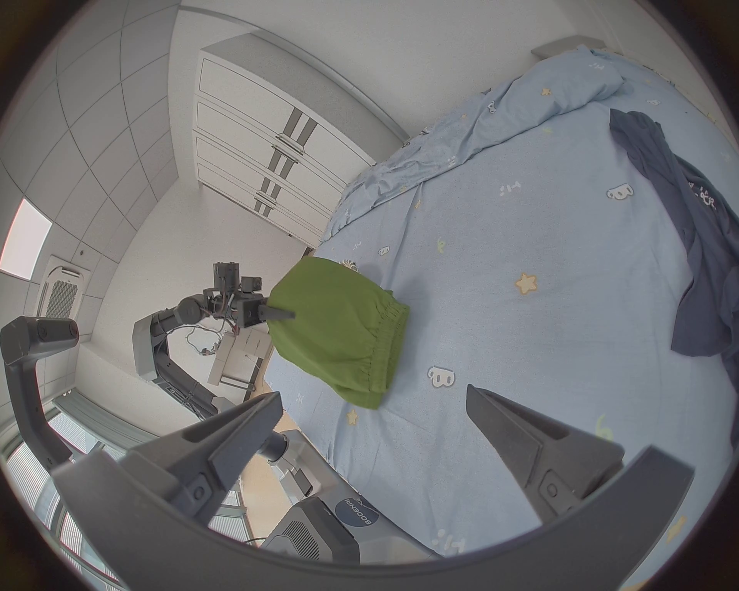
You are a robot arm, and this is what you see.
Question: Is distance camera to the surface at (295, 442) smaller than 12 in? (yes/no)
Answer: No

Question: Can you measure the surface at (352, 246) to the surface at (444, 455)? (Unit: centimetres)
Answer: Estimated: 80.0 cm.

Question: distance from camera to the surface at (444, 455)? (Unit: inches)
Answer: It's 9.2 in away.

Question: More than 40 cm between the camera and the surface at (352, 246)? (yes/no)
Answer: Yes

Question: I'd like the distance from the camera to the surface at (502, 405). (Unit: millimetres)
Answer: 62 mm.

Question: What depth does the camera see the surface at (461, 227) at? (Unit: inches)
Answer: It's about 16.4 in away.

